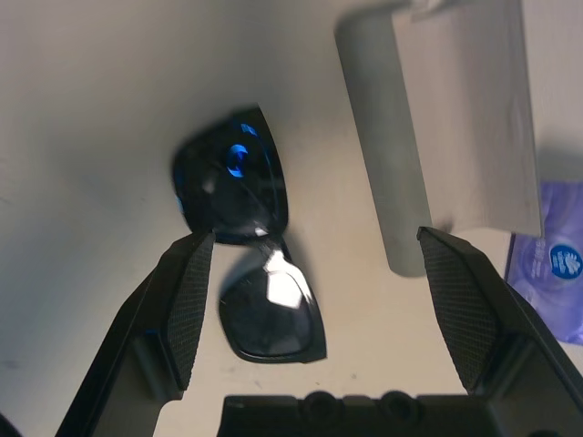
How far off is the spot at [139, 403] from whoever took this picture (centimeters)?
Estimated at 7.6 cm.
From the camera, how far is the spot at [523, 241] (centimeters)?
Its depth is about 27.7 cm.
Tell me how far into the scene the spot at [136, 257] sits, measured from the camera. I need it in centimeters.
Its depth is about 17.4 cm.
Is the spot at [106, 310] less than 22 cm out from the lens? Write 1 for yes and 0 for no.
1
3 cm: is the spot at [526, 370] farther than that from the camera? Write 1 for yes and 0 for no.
1
